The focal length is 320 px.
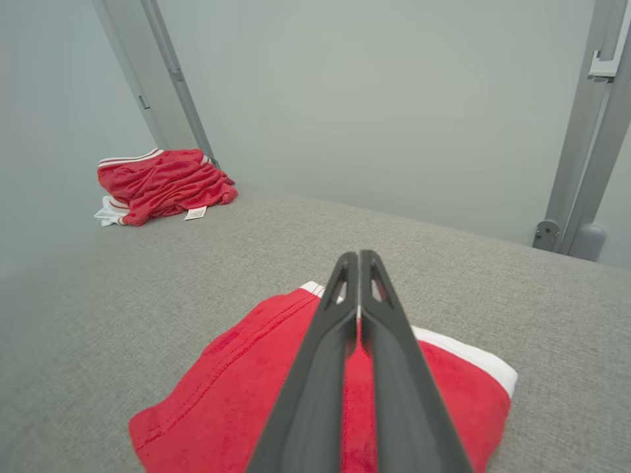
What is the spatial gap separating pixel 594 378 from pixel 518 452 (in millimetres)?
77

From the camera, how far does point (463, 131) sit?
54.3 cm

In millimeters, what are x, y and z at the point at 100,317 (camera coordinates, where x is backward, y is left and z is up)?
(-333, 209, -79)

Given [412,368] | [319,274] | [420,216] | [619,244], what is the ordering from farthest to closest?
[420,216] > [619,244] > [319,274] > [412,368]

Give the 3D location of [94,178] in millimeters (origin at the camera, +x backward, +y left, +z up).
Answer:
(-875, 563, 150)

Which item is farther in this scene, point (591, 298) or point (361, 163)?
point (361, 163)

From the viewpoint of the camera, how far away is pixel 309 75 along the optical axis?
0.69 m

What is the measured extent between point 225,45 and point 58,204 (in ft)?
1.83

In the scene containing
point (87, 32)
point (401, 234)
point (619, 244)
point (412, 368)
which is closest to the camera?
point (412, 368)

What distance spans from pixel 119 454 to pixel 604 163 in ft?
2.15

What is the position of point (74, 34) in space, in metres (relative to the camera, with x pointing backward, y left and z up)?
(-0.769, 0.554, 0.465)

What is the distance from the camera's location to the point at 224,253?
1.246 ft

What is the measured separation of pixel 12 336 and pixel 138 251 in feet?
0.47

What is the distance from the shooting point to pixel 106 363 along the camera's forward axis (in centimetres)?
28.2

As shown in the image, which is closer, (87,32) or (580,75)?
(580,75)

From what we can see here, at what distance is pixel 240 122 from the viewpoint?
0.92 metres

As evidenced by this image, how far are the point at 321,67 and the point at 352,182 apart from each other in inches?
10.06

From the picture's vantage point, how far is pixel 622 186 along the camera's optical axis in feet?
1.44

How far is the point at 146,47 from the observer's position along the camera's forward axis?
898mm

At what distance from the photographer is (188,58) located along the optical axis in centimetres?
90.5

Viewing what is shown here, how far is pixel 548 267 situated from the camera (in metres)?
0.29

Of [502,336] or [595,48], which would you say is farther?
[595,48]

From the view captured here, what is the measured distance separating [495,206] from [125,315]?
59.1 centimetres
